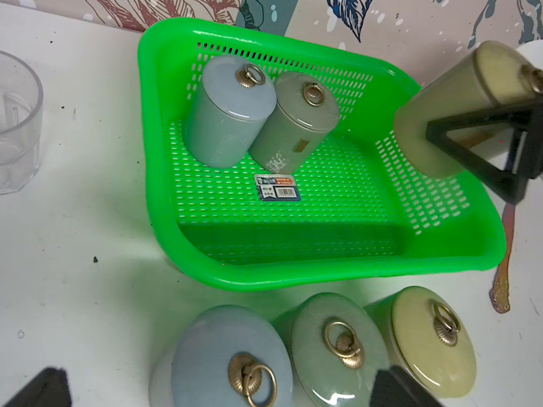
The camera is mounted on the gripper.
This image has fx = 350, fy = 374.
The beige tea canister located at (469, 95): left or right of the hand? Should be right.
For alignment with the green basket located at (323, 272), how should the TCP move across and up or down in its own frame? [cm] In the gripper's frame, pointing the fingers straight at the green basket located at (323, 272) calls for a shift of 7.5 centimeters to the right and 8.6 centimeters down.
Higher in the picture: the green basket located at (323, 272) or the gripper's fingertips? In the picture, the green basket located at (323, 272) appears higher than the gripper's fingertips.
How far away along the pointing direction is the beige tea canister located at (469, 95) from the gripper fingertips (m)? 0.199 meters along the approach axis.
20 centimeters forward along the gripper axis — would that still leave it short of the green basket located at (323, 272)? No.
